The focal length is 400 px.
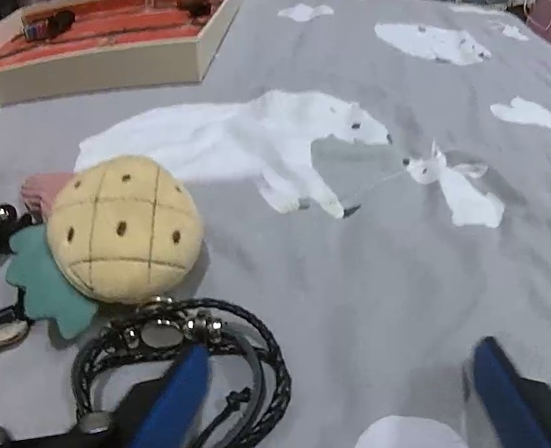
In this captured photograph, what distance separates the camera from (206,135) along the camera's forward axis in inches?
8.79

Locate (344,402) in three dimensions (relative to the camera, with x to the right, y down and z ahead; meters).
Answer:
(0.020, 0.056, 0.114)

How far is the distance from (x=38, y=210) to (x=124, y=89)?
14.4cm

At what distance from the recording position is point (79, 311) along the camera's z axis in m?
0.124

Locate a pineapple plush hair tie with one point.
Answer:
[124,228]

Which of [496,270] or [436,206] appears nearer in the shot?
[496,270]

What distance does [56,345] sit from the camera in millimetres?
132

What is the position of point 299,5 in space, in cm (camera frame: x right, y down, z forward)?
(1.9, -24.6, 40.4)

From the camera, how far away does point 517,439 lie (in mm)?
69

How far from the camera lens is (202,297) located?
148 mm

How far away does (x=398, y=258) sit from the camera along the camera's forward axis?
15.6 cm

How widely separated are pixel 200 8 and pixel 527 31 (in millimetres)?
393

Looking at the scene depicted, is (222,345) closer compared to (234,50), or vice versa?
(222,345)

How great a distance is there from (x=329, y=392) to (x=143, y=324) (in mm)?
65

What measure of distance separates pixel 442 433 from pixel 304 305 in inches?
2.61

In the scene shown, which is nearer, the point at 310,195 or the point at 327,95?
the point at 310,195

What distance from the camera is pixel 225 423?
0.110 m

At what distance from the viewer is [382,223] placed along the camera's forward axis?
0.170 meters

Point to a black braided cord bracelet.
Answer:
(281, 380)
